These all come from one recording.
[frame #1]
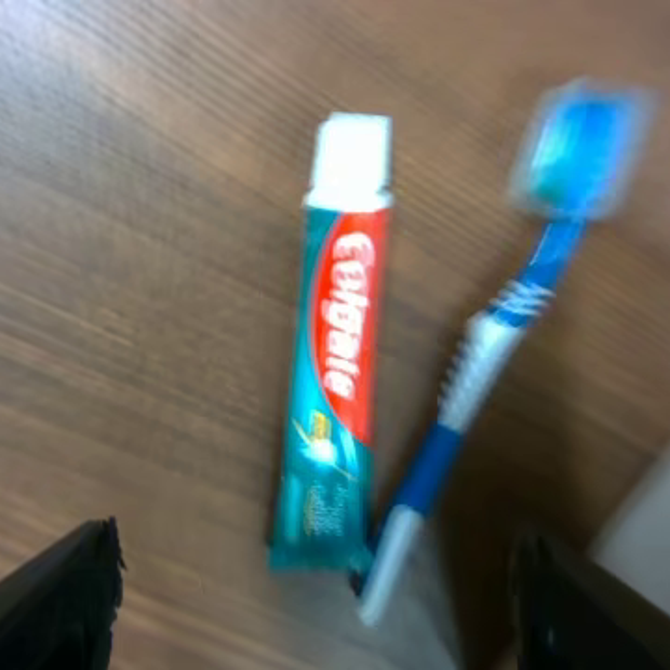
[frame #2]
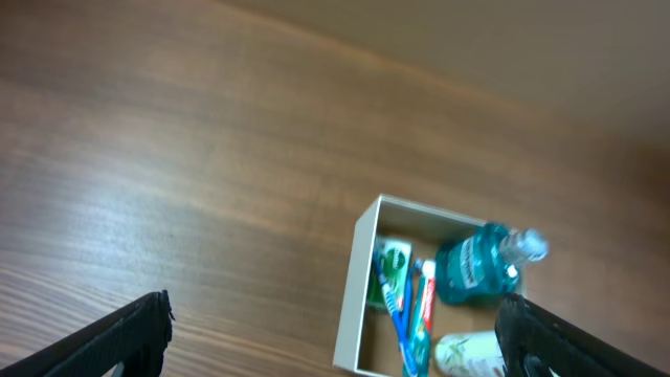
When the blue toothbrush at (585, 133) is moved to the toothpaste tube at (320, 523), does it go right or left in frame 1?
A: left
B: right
A: left
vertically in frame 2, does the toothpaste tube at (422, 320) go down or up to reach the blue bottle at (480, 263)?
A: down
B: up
B: up
